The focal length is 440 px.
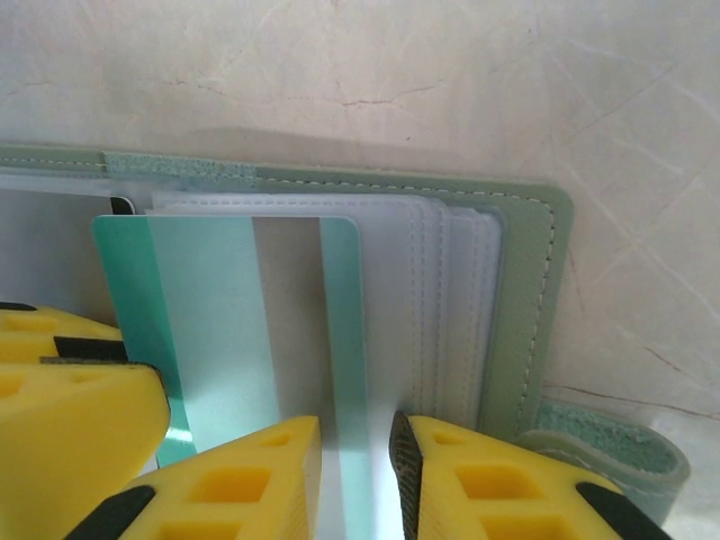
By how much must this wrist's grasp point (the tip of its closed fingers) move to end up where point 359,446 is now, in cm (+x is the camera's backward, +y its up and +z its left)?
(-0.4, -0.3, 0.0)

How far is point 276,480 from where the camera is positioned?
0.065 m

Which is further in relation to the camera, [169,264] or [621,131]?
[169,264]

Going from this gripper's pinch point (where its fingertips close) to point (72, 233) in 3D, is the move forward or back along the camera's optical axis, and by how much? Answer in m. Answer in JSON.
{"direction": "forward", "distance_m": 0.018}

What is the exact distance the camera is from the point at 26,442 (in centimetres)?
6.7

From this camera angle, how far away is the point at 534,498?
6.0 cm

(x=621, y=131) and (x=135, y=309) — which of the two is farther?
(x=135, y=309)

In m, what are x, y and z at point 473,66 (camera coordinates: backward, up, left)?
(-0.072, 0.033, -0.019)

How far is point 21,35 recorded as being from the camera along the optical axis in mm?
104

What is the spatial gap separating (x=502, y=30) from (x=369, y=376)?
6.5cm

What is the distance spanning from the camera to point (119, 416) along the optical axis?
8.3cm

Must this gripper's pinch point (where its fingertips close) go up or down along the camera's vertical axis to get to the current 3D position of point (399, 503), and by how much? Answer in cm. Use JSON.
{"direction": "down", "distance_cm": 1.8}

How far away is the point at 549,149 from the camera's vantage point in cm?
7.2

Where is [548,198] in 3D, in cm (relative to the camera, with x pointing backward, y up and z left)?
(-7.4, 1.2, -3.3)

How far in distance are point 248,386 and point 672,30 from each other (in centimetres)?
9.8

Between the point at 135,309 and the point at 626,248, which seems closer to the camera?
the point at 626,248

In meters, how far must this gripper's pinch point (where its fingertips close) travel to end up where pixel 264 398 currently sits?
0.023

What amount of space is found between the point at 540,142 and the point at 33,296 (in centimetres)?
13.6

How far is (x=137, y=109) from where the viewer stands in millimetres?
99

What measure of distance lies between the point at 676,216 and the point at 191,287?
0.088 m

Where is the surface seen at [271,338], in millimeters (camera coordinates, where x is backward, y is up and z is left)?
(-92, -14, 17)

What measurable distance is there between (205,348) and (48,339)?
0.034 meters

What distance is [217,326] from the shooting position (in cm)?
9.5

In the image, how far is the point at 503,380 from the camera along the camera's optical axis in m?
0.085
